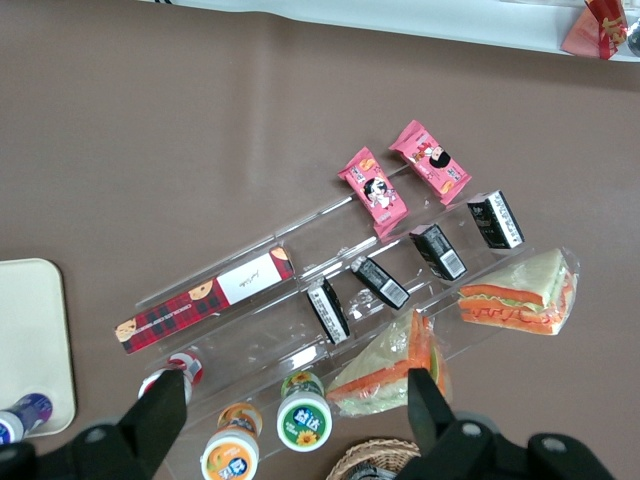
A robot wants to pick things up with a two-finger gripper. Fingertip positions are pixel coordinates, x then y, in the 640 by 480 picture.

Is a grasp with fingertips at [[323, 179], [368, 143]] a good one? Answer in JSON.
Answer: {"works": false, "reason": "off_balance"}

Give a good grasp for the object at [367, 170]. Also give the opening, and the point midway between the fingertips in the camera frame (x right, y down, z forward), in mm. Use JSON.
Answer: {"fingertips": [[347, 206], [396, 181]], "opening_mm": 84, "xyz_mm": [72, -69, 580]}

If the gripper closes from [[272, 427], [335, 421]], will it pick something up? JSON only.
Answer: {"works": true}

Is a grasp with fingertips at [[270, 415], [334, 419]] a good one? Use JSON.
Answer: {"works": true}

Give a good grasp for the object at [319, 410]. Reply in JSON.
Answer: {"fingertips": [[268, 415], [339, 409]]}

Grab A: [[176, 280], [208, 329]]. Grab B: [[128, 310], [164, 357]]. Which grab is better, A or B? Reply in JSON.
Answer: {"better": "A", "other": "off_balance"}

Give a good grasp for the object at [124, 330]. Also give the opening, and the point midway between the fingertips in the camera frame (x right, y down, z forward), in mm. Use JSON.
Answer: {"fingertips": [[199, 274], [220, 316]], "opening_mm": 64, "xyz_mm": [-154, 74, 519]}

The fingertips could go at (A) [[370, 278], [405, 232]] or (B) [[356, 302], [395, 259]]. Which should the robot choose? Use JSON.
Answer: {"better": "B", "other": "finger_hits_object"}

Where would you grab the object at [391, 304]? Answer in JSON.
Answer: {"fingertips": [[362, 295], [389, 266]]}

